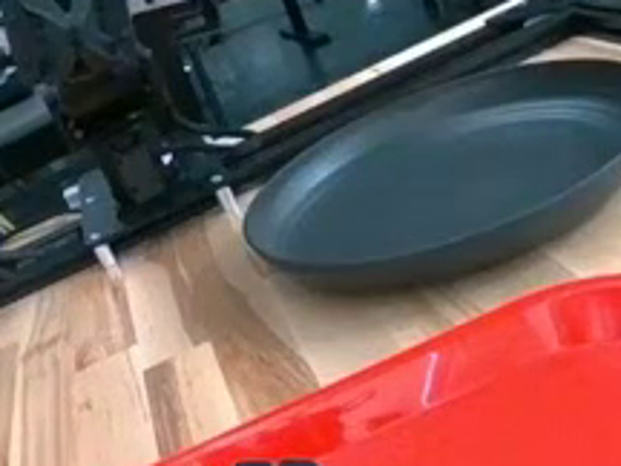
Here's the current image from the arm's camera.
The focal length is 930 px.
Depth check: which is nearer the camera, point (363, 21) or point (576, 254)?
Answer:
Point (576, 254)
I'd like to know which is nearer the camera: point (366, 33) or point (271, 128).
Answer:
Point (271, 128)
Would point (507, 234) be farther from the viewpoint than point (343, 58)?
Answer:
No
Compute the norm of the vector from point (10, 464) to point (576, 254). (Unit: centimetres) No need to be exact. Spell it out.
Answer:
Thirty-two centimetres
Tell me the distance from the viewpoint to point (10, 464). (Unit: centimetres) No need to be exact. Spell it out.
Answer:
Fifty centimetres
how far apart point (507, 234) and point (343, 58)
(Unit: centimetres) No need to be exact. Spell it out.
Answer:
Three hundred eighteen centimetres
